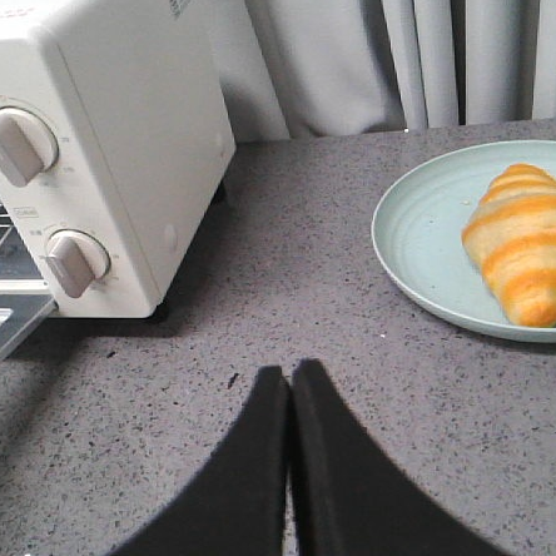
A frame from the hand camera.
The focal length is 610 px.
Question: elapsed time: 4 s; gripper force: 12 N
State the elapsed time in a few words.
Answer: 4 s

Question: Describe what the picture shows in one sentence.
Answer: A croissant-like piece of bread sits on a pale green plate on a speckled grey surface, with a white appliance with knobs at the left and a dark gripper in the foreground.

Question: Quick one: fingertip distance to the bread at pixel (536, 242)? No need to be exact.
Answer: Around 27cm, I'd say.

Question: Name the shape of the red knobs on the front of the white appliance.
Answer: The knobs are not red; they're greyish, with a round base and a raised bar grip.

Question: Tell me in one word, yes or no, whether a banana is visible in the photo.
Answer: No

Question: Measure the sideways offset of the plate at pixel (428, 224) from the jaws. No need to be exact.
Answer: From here, 10cm to the right.

